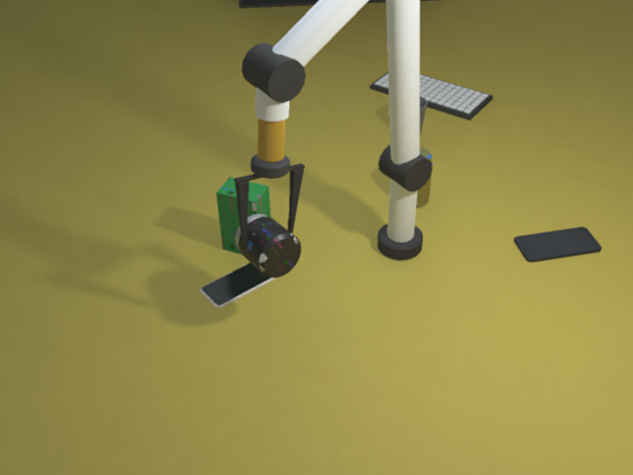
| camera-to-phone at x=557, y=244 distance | 5.2 ft |
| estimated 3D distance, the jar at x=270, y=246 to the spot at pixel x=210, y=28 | 4.5 ft |
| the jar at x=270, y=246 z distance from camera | 4.2 ft |
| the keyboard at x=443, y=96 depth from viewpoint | 6.7 ft |
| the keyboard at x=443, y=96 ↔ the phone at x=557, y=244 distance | 2.0 ft |
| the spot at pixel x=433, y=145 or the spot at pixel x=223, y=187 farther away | the spot at pixel x=433, y=145 |
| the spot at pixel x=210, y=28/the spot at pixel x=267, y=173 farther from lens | the spot at pixel x=210, y=28 |
